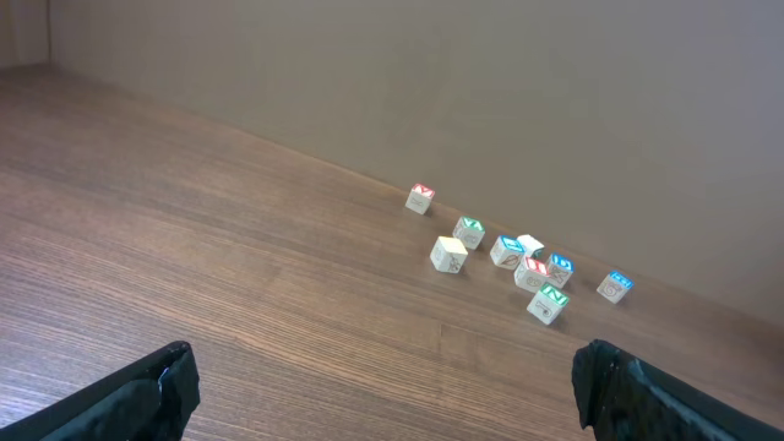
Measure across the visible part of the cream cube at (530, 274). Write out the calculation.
Physical span ≈ 3.7 cm
Edges: (517, 269), (546, 281)
Apparent span = √((546 − 517)² + (281 − 269)²) = 31 px
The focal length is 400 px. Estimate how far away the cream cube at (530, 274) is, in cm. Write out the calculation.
Distance = focal length × physical span ÷ apparent span = 400 × 3.7 ÷ 31 = 47.7 cm
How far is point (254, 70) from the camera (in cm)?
56.8
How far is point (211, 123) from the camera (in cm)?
59.0
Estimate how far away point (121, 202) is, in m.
0.37
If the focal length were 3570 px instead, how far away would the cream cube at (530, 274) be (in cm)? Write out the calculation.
Distance = focal length × physical span ÷ apparent span = 3570 × 3.7 ÷ 31 = 426.1 cm
